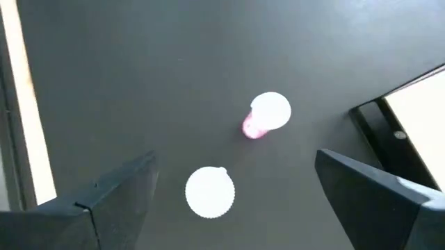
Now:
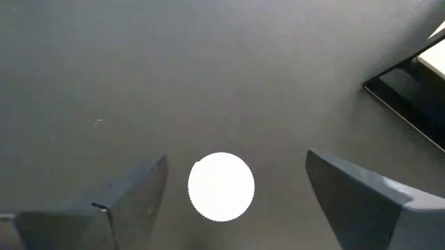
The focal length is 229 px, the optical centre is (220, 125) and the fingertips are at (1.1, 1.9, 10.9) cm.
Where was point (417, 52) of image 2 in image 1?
[386, 92]
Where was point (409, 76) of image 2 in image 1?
[379, 110]
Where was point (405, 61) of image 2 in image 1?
[378, 97]
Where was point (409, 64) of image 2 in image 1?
[379, 101]
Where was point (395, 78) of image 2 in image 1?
[369, 109]
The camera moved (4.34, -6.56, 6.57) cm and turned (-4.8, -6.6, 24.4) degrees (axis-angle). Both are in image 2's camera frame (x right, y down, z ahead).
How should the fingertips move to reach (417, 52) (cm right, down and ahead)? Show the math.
Match in image 1: (386, 92)
Lens distortion: small
With the camera's turn undone = (386, 92) rotated by (4.8, 6.6, -24.4) degrees = (398, -12)
Disparity in y = -12 - 52 = -64 px
Pixels from centre = -12 - 125 = -137 px
Depth = (focal length × move down - pixels from centre × move ahead) / disparity = (229 × (-6.56) - (-137) × 6.57) / (-64) = (-1502.24 - (-900.09)) / (-64) = -602.15 / (-64) = 9.4 cm
Right of the camera = (x - centre x) × depth / focal length = (417 - 220) × 9.4 / 229 = 8.1 cm
Down from the camera = (y - centre y) × depth / focal length = (52 - 125) × 9.4 / 229 = -3.0 cm
From the fingertips = (right, down, depth) - fingertips = (8.1, -3.0, 9.4) - (1.1, 1.9, 10.9) = (7.0, -4.9, -1.5) cm
Between the fingers? no
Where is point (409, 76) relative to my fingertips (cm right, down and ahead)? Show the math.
Match in image 1: (379, 110)
Lens distortion: small
With the camera's turn undone = (379, 110) rotated by (4.8, 6.6, -24.4) degrees = (397, 11)
Disparity in y = 11 - 76 = -65 px
Pixels from centre = 11 - 125 = -114 px
Depth = (focal length × move down - pixels from centre × move ahead) / disparity = (229 × (-6.56) - (-114) × 6.57) / (-65) = (-1502.24 - (-748.98)) / (-65) = -753.26 / (-65) = 11.6 cm
Right of the camera = (x - centre x) × depth / focal length = (409 - 220) × 11.6 / 229 = 9.6 cm
Down from the camera = (y - centre y) × depth / focal length = (76 - 125) × 11.6 / 229 = -2.5 cm
From the fingertips = (right, down, depth) - fingertips = (9.6, -2.5, 11.6) - (1.1, 1.9, 10.9) = (8.5, -4.4, 0.7) cm
Between the fingers? no
